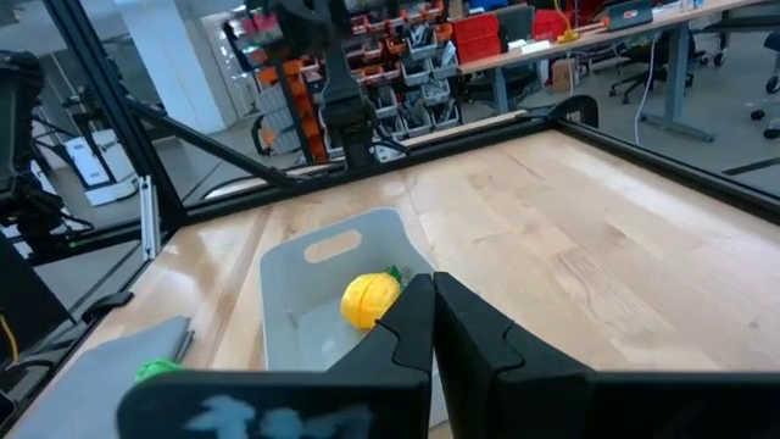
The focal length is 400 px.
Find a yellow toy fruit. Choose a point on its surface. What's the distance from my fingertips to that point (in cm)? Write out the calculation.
Where the fingertips would meet: at (429, 287), depth ≈ 10.9 cm
Yellow toy fruit: at (372, 292), depth ≈ 35.5 cm
Forward = object depth − fingertip depth = 35.5 − 10.9 = 24.6 cm
Right of the fingertips ≈ -2.7 cm
Down from the fingertips ≈ 4.6 cm
Straight-line distance = √(forward² + right² + down²) = √(24.6² + (-2.7)² + 4.6²) = 25.2 cm
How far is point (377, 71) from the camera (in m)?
2.040
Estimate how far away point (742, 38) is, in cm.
347.7
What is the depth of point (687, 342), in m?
0.271
